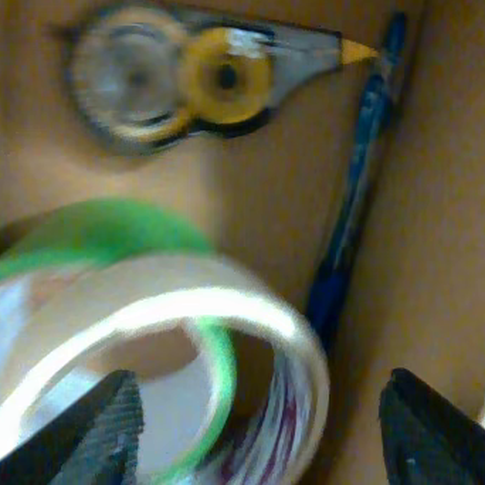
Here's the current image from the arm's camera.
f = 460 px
1. Should the hand be moved left or right to match up with the blue pen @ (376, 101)?
Options: left | right
right
2. In this camera frame, is the blue pen above or below where the gripper is pointing, i.e. should it move up or down?
Options: up | down
up
3. Depth to the blue pen, please.
Options: 31 centimetres | 16 centimetres
16 centimetres
